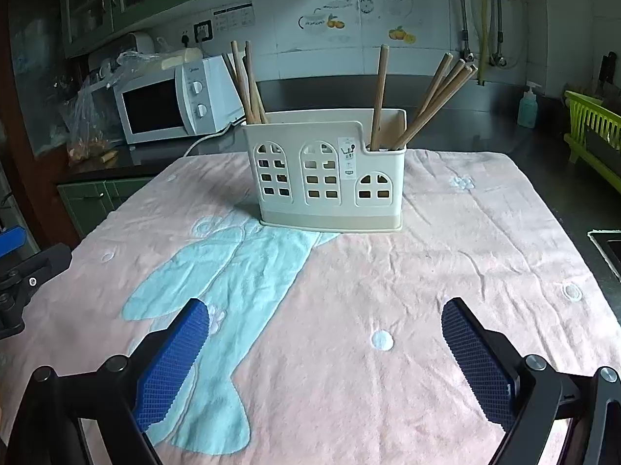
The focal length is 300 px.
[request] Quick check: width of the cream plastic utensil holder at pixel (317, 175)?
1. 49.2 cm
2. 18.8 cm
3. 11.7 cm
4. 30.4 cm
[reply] 2
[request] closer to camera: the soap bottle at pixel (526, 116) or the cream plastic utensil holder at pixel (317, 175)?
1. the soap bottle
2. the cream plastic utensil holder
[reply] 2
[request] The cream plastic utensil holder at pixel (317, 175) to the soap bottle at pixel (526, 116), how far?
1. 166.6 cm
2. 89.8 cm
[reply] 2
